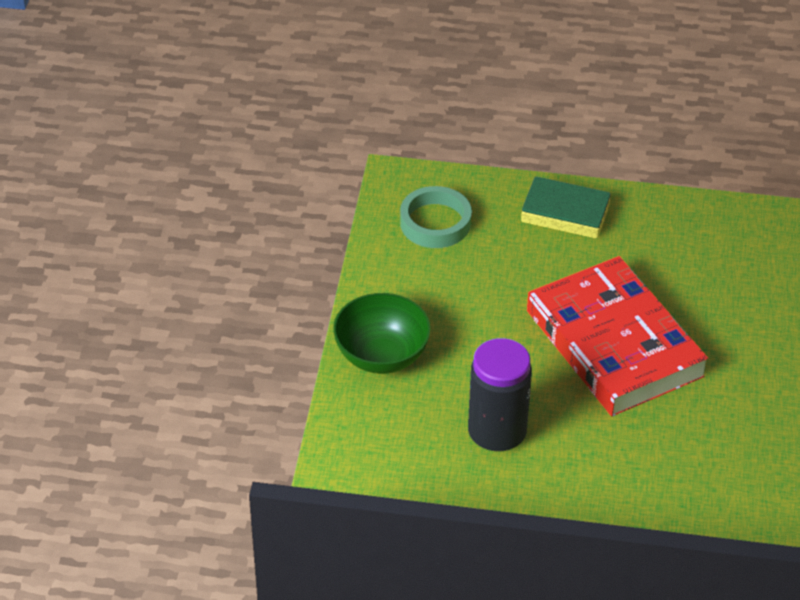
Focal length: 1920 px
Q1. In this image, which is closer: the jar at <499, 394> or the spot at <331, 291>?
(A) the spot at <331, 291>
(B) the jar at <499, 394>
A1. B

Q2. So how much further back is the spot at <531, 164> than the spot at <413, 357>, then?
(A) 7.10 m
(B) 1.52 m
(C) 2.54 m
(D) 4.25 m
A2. B

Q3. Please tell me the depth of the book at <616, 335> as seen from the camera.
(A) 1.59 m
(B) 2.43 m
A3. B

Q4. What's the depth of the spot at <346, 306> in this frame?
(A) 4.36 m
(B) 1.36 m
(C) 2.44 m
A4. C

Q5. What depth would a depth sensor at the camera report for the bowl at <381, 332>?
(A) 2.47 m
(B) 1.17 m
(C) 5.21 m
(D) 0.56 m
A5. A

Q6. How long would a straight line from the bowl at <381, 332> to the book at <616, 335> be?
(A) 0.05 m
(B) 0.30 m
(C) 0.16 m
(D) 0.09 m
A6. B

